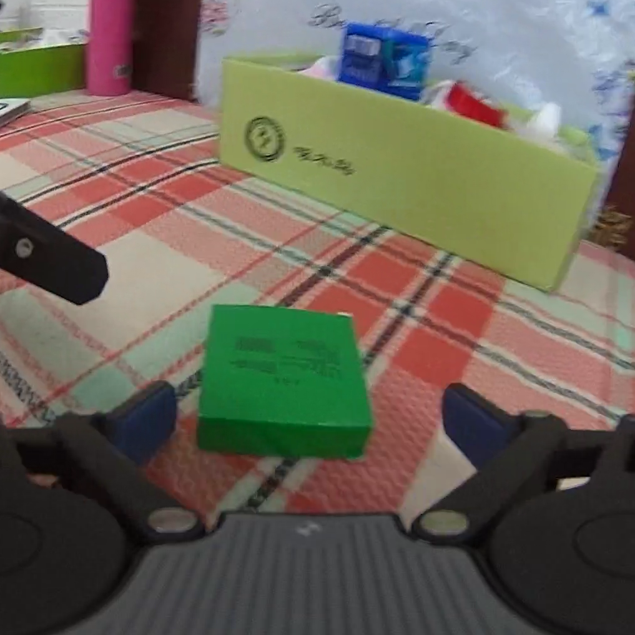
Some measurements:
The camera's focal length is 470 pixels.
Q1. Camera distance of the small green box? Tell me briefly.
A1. Looks like 5.8 in.

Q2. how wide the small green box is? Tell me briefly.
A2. Around 2.2 in across.

